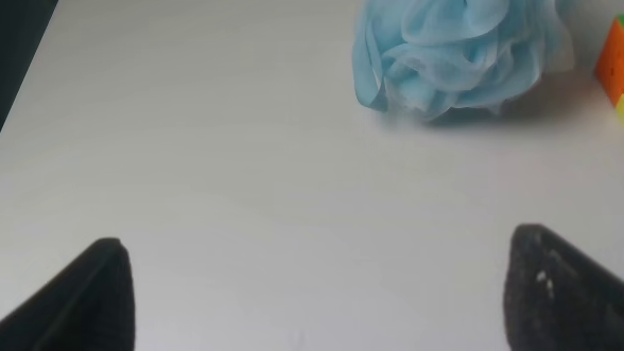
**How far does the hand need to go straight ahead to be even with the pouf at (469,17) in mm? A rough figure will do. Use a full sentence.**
Projected onto the approach axis, the distance from the fingertips to the pouf at (469,17) comes to 275 millimeters.

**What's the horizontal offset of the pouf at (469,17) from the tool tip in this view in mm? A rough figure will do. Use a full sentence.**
I need to move sideways to line up with the pouf at (469,17), and the move is 106 millimeters to the right.

